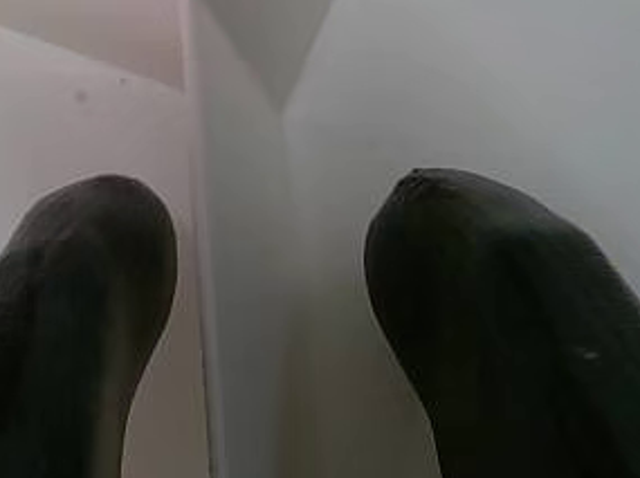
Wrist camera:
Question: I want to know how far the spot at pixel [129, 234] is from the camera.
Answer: ~8.7 centimeters.

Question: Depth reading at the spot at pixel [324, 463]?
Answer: ~9.4 centimeters.

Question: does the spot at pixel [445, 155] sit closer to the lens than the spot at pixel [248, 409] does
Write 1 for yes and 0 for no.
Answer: 0

